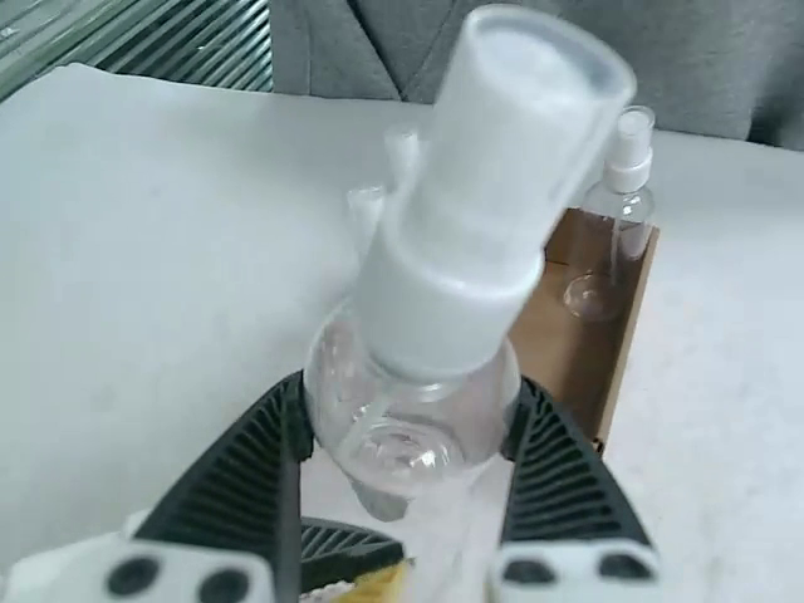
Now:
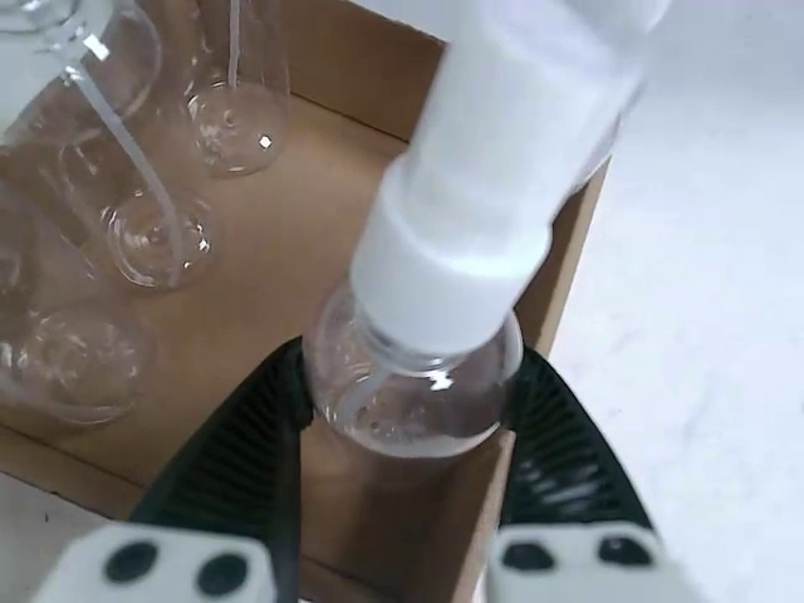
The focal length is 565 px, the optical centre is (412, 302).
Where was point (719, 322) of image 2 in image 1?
[772, 315]
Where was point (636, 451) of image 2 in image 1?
[725, 386]
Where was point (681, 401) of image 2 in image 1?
[751, 359]
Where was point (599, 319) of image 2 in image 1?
[691, 320]
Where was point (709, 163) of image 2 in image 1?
[753, 229]
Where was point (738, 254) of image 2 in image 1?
[780, 277]
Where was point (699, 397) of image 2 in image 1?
[763, 356]
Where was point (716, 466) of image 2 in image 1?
[780, 391]
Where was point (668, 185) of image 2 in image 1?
[726, 245]
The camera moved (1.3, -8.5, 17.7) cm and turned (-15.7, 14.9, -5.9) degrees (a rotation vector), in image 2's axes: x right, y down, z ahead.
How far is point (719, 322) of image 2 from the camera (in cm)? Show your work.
Match in image 1: (772, 315)
Lens distortion: small
With the camera's turn undone = (772, 315) rotated by (15.7, -14.9, 5.9) degrees = (601, 191)
Shift in y = 191 - 322 = -131 px
Pixels from centre = 191 - 302 = -111 px
Depth = (focal length * move down - pixels from centre * move ahead) / shift = (565 * (-8.5) - (-111) * 17.7) / (-131) = (-4802.5 - (-1964.7)) / (-131) = -2837.8 / (-131) = 21.7 cm
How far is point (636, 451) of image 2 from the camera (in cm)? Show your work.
Match in image 1: (725, 386)
Lens distortion: small
With the camera's turn undone = (725, 386) rotated by (15.7, -14.9, 5.9) degrees = (550, 250)
Shift in y = 250 - 451 = -201 px
Pixels from centre = 250 - 302 = -52 px
Depth = (focal length * move down - pixels from centre * move ahead) / shift = (565 * (-8.5) - (-52) * 17.7) / (-201) = (-4802.5 - (-920.4)) / (-201) = -3882.1 / (-201) = 19.3 cm
